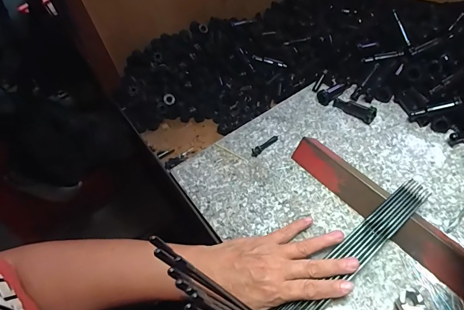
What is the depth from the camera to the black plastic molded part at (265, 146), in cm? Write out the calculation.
Edge pixels: (251, 156), (277, 136)
Actual span across the line of sight ≈ 4.8 cm
Span in the image = √((277 − 251)² + (156 − 136)²) = 33 px
Focal length ≈ 330 px
Depth = focal length × actual span / span in the image = 330 × 4.8 / 33 = 48.0 cm
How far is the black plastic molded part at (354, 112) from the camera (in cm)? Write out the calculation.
Edge pixels: (336, 98), (374, 118)
Actual span across the line of sight ≈ 6.6 cm
Span in the image = √((374 − 336)² + (118 − 98)²) = 43 px
Depth = focal length × actual span / span in the image = 330 × 6.6 / 43 = 50.7 cm
